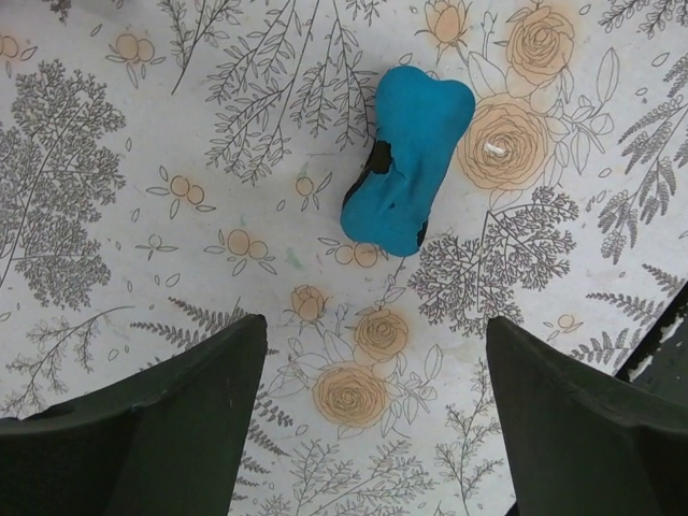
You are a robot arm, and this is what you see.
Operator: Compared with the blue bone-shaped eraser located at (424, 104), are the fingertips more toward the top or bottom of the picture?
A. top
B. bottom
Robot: B
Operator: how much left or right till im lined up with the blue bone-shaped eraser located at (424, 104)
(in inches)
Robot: 0.7 in to the right.
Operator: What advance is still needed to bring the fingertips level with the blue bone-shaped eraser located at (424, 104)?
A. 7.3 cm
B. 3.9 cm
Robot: A
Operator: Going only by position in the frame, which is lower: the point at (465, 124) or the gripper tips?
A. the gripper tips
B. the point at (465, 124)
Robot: A
